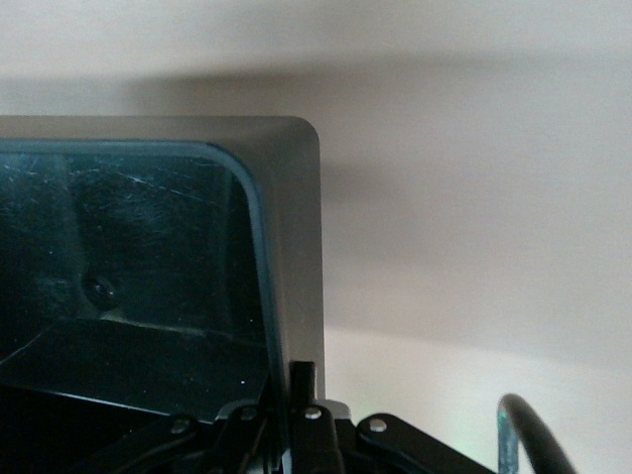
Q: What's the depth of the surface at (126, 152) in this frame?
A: 12.0 cm
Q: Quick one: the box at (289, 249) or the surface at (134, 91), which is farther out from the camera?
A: the surface at (134, 91)
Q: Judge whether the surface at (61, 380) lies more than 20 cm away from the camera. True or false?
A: true
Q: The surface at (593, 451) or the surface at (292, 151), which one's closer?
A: the surface at (292, 151)
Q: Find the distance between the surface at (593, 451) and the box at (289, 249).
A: 47.7 cm
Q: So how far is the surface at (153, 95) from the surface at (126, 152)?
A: 24.6 cm
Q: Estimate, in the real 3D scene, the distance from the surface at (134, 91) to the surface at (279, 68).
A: 13.8 cm
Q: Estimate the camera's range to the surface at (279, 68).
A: 29.0 cm
